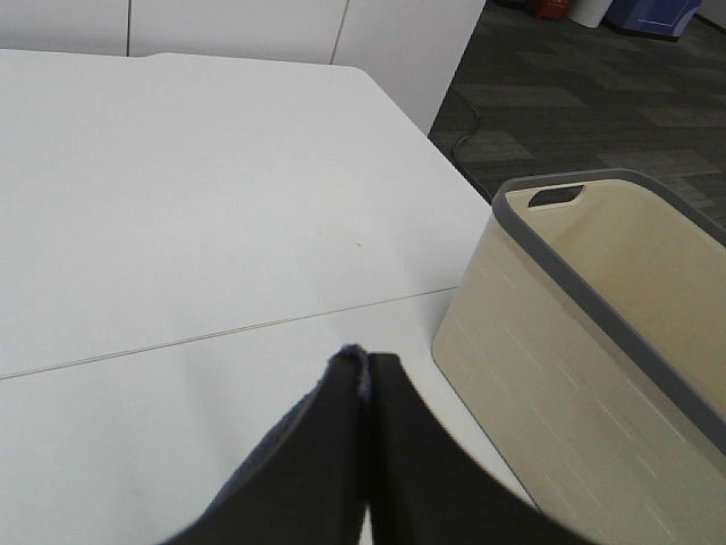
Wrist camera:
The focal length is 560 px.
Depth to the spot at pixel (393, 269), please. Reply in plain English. It's about 703 mm away.
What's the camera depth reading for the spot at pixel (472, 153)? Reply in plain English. Roughly 2640 mm from the viewpoint.
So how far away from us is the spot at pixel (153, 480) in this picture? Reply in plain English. 434 mm, roughly.
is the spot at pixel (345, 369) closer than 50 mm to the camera no
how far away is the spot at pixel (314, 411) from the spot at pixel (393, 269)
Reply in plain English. About 613 mm, straight-line.
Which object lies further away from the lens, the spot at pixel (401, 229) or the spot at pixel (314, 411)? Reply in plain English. The spot at pixel (401, 229) is farther.
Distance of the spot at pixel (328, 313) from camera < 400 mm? no
